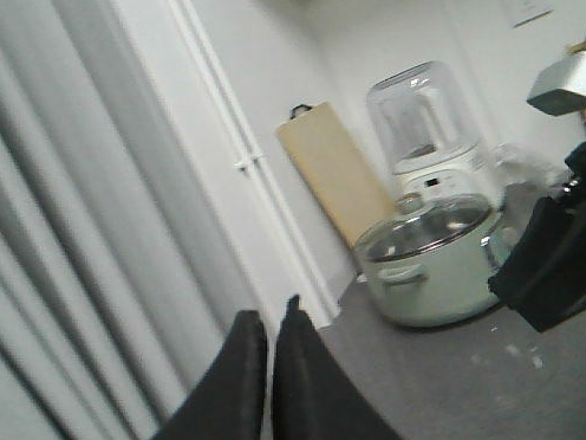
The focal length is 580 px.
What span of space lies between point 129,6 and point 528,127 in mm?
895

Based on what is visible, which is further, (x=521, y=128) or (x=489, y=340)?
(x=521, y=128)

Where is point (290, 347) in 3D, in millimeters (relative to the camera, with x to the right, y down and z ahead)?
(-1, 21, 96)

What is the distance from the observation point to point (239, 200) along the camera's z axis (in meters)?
0.960

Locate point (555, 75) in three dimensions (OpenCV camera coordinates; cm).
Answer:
(15.4, -8.5, 34.6)

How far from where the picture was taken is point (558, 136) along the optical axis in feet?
4.244

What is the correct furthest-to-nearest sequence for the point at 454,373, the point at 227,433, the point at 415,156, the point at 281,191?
the point at 415,156 > the point at 281,191 > the point at 454,373 > the point at 227,433

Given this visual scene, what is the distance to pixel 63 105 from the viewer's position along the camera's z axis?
2.411 feet

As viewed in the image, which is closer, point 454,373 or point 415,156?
point 454,373

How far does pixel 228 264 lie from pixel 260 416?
0.832 meters

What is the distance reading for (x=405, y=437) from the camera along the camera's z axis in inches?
27.73

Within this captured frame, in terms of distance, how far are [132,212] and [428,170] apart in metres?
0.653

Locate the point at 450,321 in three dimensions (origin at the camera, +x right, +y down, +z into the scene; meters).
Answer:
(0.229, 0.146, 0.871)

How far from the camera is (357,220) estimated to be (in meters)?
1.178

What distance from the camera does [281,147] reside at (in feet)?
3.631

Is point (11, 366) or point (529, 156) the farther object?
point (529, 156)

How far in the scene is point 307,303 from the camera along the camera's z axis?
104.0cm

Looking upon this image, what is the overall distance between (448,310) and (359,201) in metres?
0.407

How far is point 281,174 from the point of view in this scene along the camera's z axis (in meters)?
1.082

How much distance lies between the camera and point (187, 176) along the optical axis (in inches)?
34.69

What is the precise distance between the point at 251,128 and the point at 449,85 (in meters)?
0.447

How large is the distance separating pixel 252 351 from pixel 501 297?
29.9 centimetres

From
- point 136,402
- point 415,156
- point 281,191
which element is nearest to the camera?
point 136,402
